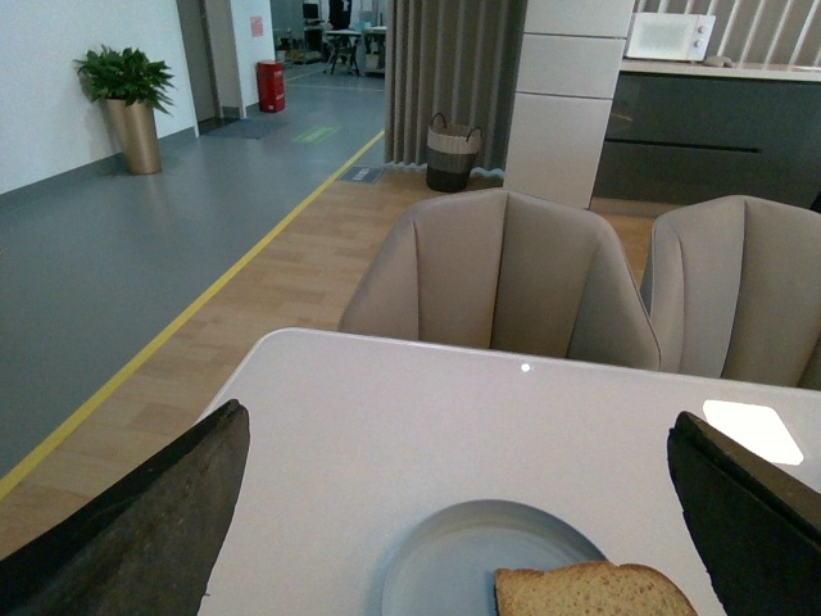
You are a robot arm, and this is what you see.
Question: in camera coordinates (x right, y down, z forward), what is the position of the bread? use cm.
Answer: (14.4, 20.9, 38.9)

